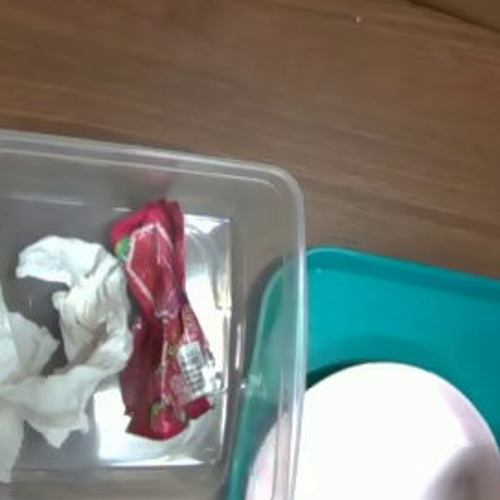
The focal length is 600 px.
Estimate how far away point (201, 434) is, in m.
0.380
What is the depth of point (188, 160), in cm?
30.2
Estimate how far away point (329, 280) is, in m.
0.422
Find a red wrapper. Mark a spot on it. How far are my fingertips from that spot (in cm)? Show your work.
Where the fingertips would meet: pixel (251, 431), depth ≈ 9.5 cm
Red wrapper: pixel (170, 374), depth ≈ 34.4 cm
Ahead = object depth - fingertip depth = 34.4 - 9.5 = 24.9 cm
Right of the fingertips ≈ -4.9 cm
Down from the fingertips ≈ 5.5 cm
Straight-line distance = sqrt(ahead^2 + right^2 + down^2) = sqrt(24.9^2 + (-4.9)^2 + 5.5^2) = 26.0 cm
